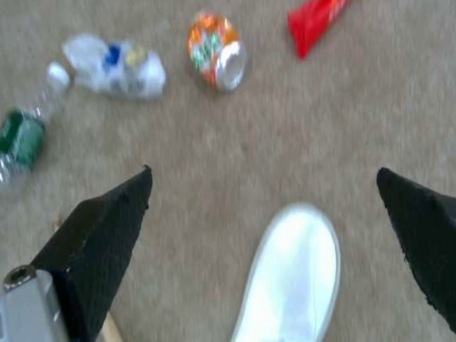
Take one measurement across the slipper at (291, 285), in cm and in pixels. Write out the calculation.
Physical span ~ 11.7 cm
Endpoints: (249, 274), (336, 298)
Apparent span = sqrt((336 - 249)**2 + (298 - 274)**2) = 90 px
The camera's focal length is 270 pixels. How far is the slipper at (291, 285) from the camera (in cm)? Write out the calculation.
Distance from the camera = focal length * physical span / apparent span = 270 * 11.7 / 90 = 35.1 cm
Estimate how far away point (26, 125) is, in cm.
38.5
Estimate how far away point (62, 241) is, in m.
0.077
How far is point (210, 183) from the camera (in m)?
0.411
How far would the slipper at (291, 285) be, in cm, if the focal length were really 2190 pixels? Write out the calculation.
Distance from the camera = focal length * physical span / apparent span = 2190 * 11.7 / 90 = 284.7 cm
